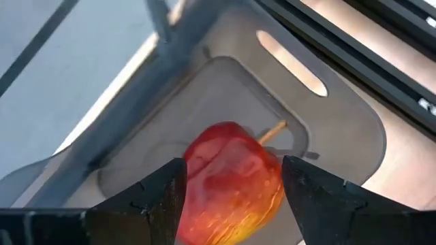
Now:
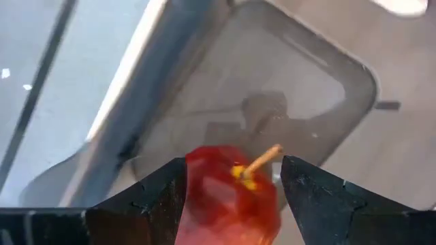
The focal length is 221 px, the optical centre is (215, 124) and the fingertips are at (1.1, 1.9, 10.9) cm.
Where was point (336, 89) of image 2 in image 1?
[284, 136]
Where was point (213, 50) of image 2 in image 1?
[188, 88]
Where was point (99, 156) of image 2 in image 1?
[68, 163]
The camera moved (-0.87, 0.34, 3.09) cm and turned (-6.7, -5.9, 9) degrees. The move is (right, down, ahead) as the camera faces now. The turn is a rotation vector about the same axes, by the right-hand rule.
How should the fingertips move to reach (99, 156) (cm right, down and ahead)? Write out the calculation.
Match in image 1: (68, 163)
Lens distortion: small
Corrected for the turn = (68, 163) rotated by (6.7, 5.9, -9) degrees = (106, 154)
Parallax in x = 106 - 99 = 7 px, too small to triangulate
Depth by eye ≈ 20.3 cm
Right of the camera ≈ -10.8 cm
Down from the camera ≈ 3.0 cm
Offset = (right, down, depth) - fingertips = (-10.8, 3.0, 20.3) - (1.1, 1.9, 10.9) = (-11.9, 1.1, 9.4) cm
Between the fingers? no
